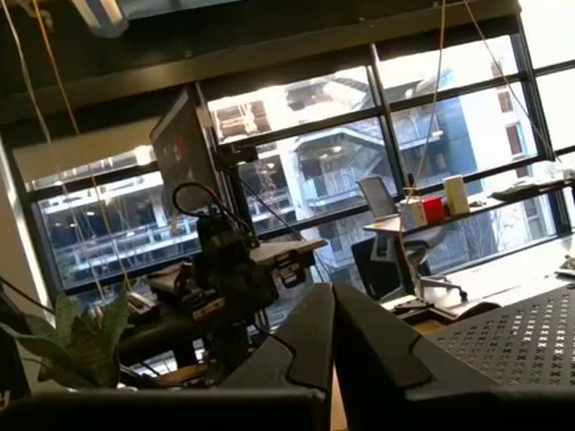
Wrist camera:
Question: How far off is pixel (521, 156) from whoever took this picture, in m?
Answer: 3.89 m

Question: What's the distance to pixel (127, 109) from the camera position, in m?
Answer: 3.48 m

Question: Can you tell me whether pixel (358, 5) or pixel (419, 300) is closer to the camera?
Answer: Pixel (419, 300)

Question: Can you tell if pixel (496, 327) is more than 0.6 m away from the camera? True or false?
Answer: False

